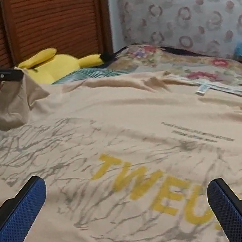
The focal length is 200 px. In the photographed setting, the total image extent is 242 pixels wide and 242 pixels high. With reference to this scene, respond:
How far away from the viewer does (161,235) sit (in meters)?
0.145

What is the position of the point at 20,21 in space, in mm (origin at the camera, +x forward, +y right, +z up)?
(751, -479, 470)

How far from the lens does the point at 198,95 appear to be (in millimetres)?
333

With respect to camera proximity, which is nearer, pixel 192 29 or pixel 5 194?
pixel 5 194

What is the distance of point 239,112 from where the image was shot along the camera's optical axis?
26.6 centimetres

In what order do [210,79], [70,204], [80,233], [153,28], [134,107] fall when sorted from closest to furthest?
[80,233], [70,204], [134,107], [210,79], [153,28]

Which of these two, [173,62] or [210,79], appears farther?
[173,62]

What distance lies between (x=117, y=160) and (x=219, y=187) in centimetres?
14.9

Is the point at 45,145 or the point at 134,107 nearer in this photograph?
the point at 45,145

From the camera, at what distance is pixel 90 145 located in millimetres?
255

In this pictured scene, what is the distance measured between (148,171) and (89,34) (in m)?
1.207

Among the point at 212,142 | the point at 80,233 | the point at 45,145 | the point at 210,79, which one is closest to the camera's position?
the point at 80,233

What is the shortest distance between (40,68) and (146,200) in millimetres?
761

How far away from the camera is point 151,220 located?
0.159m

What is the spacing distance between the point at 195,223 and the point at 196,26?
2.042 meters

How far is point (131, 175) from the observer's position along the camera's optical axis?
0.680 ft

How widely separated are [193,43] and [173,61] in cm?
83.1

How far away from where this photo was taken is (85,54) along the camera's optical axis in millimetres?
1227

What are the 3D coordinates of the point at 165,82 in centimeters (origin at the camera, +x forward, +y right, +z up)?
(38.1, 9.0, 7.7)

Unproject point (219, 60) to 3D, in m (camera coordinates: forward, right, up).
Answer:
(1.198, 0.686, 0.422)

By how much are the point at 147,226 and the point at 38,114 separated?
26.9 cm

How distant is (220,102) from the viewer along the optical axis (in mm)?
305

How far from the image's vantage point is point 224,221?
7.9 cm
